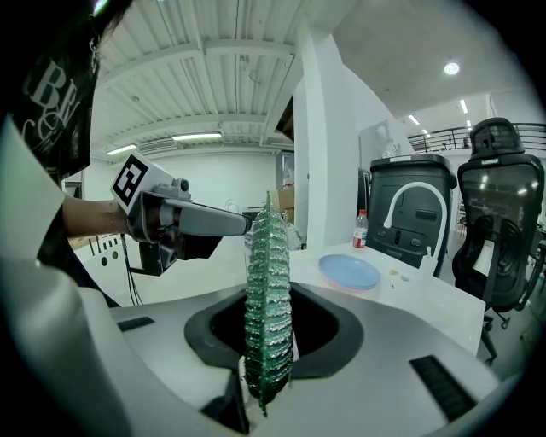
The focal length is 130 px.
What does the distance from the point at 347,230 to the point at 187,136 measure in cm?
368.4

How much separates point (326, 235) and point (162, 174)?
2.466 ft

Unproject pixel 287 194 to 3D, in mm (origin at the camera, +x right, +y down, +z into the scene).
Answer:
(186, -358, 1805)

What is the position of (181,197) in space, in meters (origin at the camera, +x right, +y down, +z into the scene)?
(-0.136, -0.032, 0.163)

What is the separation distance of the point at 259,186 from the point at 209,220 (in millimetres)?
4107

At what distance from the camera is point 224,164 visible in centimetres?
377.8

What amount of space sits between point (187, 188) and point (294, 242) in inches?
36.51

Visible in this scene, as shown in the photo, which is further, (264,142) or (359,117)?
(264,142)

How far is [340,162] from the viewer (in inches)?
26.09

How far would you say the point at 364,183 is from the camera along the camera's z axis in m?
1.082

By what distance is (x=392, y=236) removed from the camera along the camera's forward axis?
64.8 cm

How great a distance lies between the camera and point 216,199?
3.874 m

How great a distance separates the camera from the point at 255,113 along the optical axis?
237.1cm

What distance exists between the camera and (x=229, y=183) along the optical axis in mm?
3894

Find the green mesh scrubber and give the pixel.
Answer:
(269,255)

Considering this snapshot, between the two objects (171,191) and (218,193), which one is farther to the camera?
(218,193)

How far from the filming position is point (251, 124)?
9.046ft

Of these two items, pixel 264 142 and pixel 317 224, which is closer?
pixel 317 224
